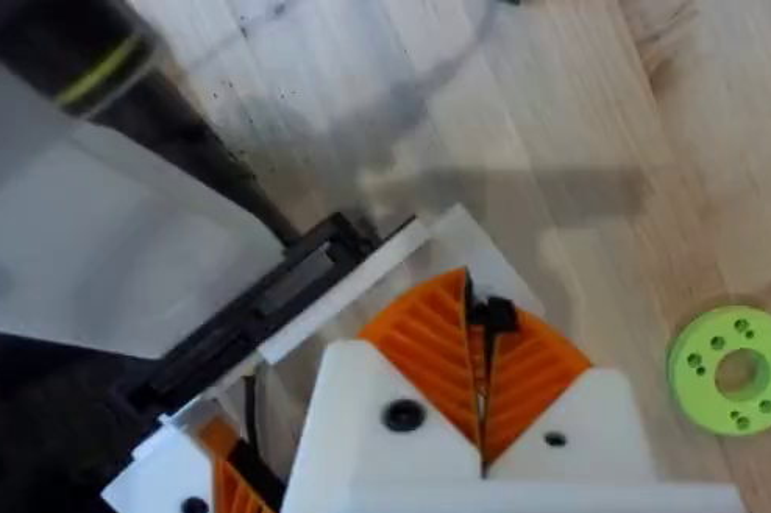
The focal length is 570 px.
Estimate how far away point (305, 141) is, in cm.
37.8
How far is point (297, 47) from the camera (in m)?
0.369
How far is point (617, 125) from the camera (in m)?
0.377
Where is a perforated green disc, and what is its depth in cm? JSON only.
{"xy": [740, 412], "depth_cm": 38.6}
